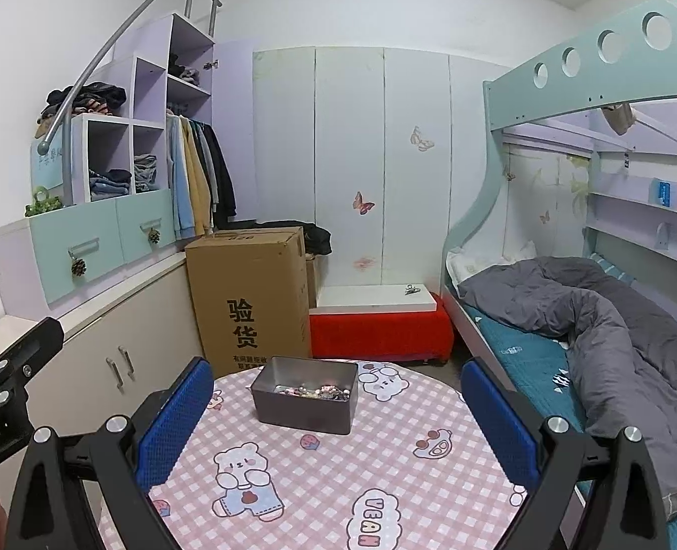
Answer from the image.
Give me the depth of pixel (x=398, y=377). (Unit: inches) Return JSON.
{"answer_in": 20.3}

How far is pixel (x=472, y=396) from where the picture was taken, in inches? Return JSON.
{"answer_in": 3.9}

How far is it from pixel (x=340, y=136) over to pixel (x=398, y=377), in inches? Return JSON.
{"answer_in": 57.8}

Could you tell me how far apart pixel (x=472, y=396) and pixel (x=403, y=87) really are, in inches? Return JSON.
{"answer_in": 72.1}

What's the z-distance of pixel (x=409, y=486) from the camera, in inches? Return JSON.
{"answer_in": 12.1}

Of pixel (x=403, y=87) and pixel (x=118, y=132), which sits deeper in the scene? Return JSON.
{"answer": "pixel (x=403, y=87)"}

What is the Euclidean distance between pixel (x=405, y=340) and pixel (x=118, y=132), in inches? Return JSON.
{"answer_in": 65.0}

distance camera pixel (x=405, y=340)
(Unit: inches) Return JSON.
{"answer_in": 63.0}

